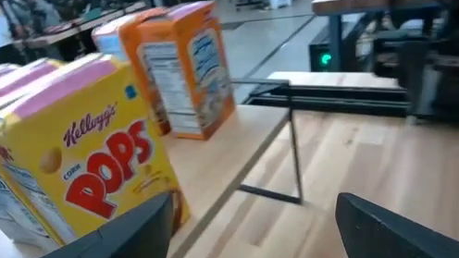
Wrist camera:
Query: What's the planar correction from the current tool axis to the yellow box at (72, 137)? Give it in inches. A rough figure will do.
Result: 3 inches left, 1 inch up.
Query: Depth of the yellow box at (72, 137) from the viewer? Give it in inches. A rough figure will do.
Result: ~6 inches.
